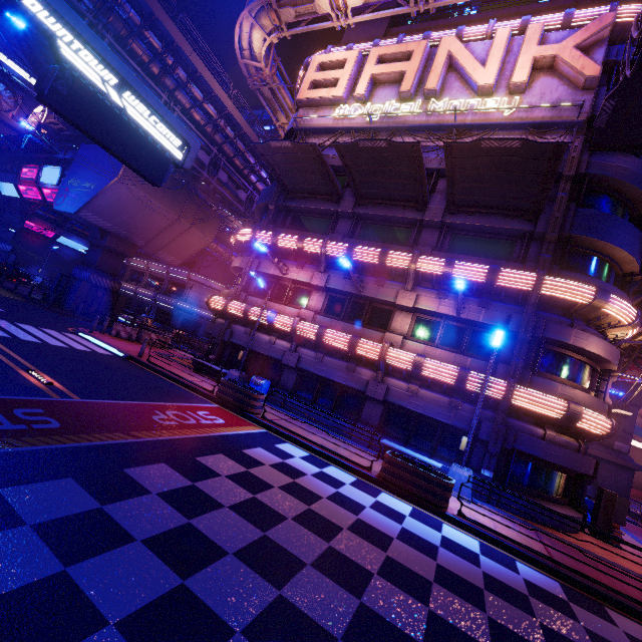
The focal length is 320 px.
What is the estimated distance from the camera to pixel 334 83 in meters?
19.9

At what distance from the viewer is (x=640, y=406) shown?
27734 millimetres

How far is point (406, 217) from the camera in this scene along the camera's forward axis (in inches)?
674

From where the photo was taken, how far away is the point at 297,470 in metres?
9.18

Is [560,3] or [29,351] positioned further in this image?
[560,3]

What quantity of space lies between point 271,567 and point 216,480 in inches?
101

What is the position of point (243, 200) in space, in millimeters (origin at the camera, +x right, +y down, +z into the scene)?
(-7326, -11391, 30250)

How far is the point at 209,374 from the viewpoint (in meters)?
19.4

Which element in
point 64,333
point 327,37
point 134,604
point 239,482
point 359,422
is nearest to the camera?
point 134,604

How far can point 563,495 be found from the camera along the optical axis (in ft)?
45.1

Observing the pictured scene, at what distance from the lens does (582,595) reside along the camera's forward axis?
7.70 metres

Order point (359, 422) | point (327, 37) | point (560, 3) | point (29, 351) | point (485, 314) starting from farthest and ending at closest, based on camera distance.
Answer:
point (327, 37) → point (560, 3) → point (359, 422) → point (485, 314) → point (29, 351)

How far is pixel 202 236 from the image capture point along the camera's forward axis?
3153 centimetres

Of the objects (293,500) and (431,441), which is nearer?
(293,500)

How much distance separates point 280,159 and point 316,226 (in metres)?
4.29

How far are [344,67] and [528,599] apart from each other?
24783 mm

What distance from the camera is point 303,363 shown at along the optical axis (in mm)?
17234

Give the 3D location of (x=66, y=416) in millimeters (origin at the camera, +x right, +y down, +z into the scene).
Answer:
(-5815, 2190, 7340)

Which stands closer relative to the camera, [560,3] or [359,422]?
[359,422]

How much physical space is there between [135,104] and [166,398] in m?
9.07

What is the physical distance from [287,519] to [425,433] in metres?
10.1

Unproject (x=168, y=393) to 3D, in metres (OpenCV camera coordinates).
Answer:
(-5.97, 2.84, 12.53)

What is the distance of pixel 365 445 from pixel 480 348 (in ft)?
22.7
